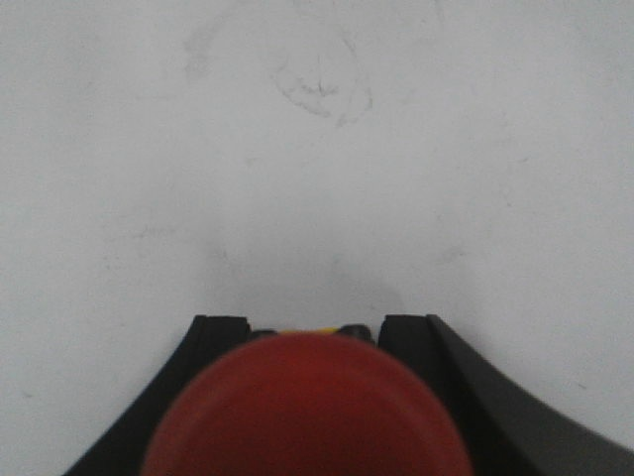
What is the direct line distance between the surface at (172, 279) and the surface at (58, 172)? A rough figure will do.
5 centimeters
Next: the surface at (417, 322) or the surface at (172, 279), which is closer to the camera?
the surface at (417, 322)
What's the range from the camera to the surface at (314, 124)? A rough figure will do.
15 centimeters
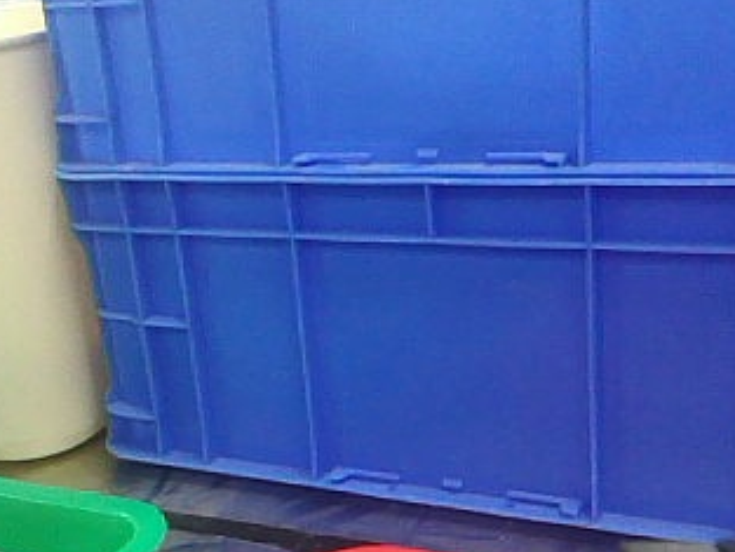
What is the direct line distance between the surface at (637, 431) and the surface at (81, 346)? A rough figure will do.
31 centimeters
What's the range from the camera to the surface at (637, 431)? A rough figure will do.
51 centimeters
